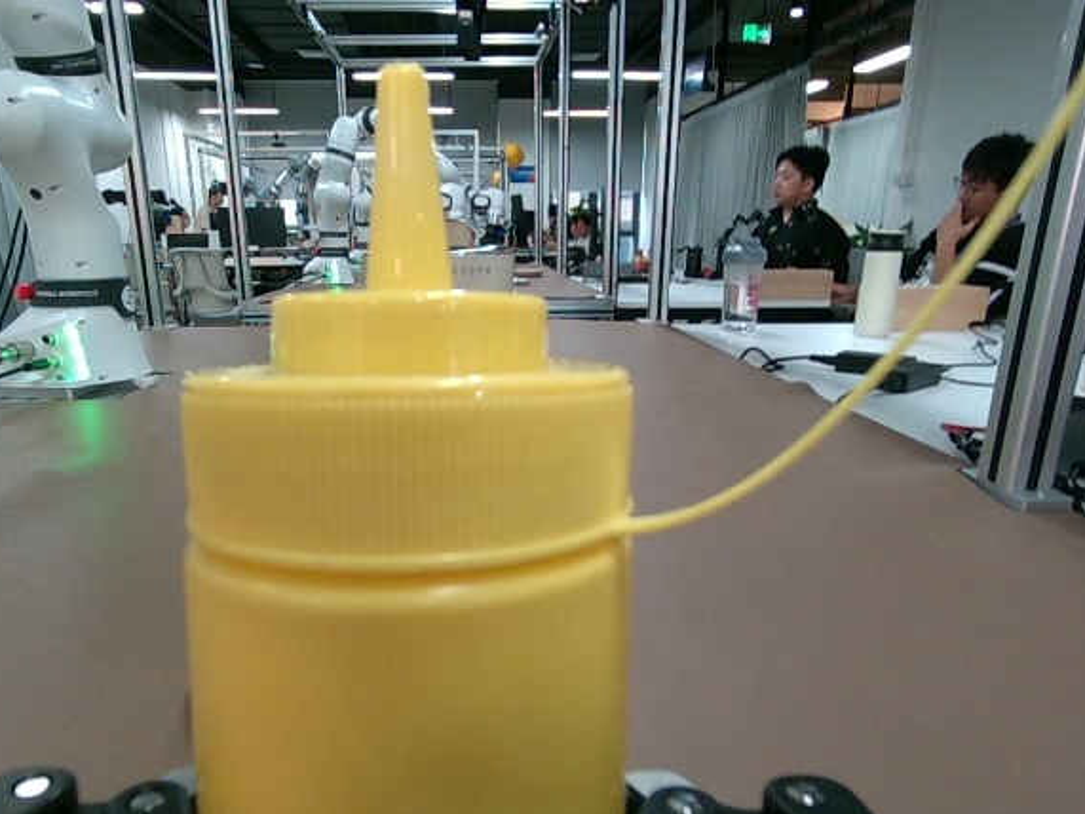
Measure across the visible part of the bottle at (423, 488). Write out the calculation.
True size ≈ 5.6 cm
Edge pixels: (187, 488), (629, 488)
Apparent size = 629 - 187 = 442 px
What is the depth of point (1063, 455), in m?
0.618
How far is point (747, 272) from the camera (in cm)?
156.2
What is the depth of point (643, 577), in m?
0.458
